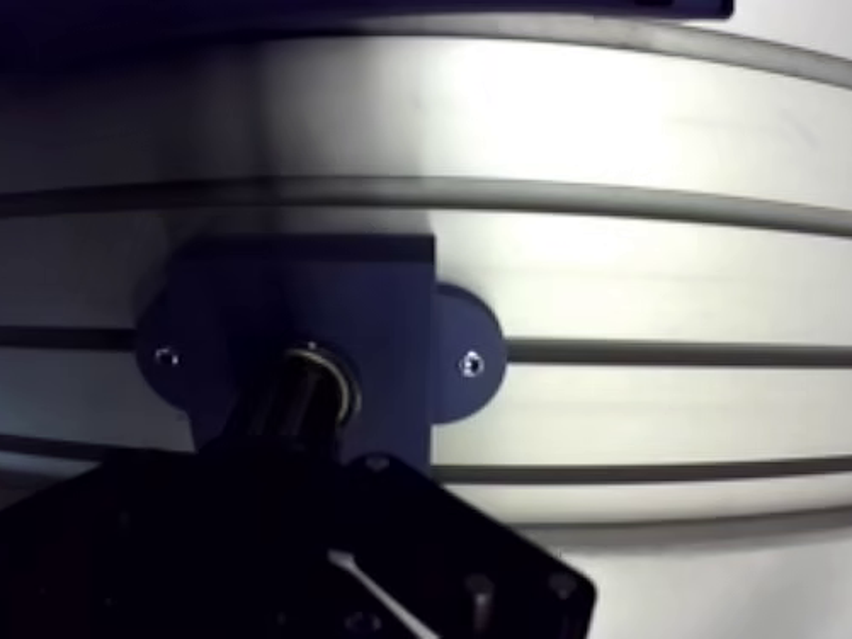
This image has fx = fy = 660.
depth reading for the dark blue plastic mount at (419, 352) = 0.178 meters.
